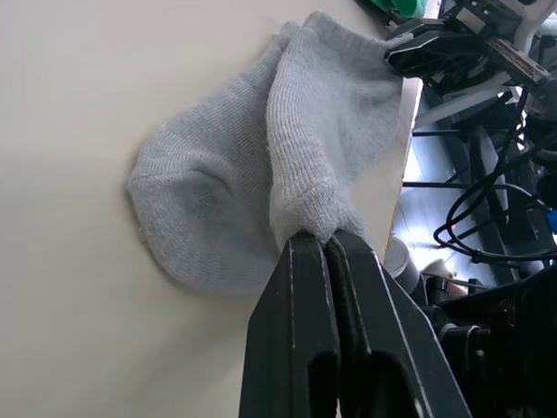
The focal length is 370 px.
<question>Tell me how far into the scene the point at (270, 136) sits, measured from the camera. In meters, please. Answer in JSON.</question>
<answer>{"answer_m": 0.109}</answer>
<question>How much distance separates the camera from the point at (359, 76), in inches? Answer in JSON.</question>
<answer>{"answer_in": 8.7}</answer>
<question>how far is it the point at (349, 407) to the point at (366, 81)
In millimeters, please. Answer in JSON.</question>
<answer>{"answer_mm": 202}</answer>
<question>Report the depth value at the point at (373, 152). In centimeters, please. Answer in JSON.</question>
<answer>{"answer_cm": 22.1}</answer>
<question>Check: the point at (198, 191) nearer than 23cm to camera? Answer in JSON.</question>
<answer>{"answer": true}</answer>
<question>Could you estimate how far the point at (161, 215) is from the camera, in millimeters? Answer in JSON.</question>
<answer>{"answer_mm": 115}</answer>
